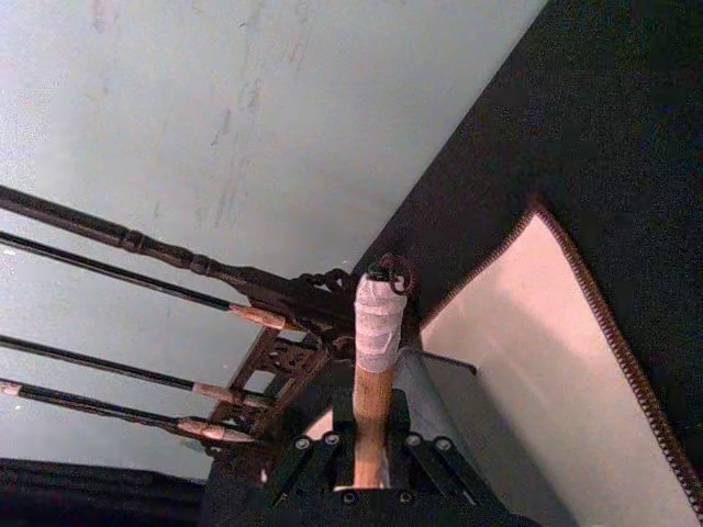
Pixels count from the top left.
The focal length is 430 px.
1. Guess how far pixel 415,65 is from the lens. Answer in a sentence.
I'd say 340 millimeters.
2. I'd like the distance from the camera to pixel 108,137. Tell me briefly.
About 384 millimeters from the camera.
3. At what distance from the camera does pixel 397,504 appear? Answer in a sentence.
That's 97 millimeters.
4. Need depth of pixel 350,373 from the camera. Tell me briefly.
Somewhere near 402 millimeters.
